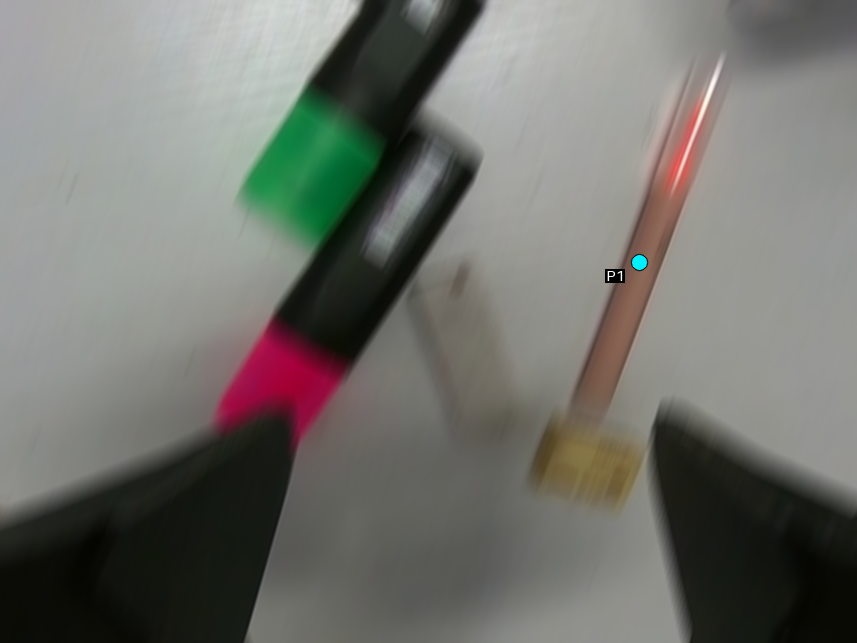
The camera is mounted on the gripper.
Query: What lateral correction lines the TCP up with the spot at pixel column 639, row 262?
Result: 5.2 cm right
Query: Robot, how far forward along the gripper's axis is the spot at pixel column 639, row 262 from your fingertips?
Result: 7.4 cm
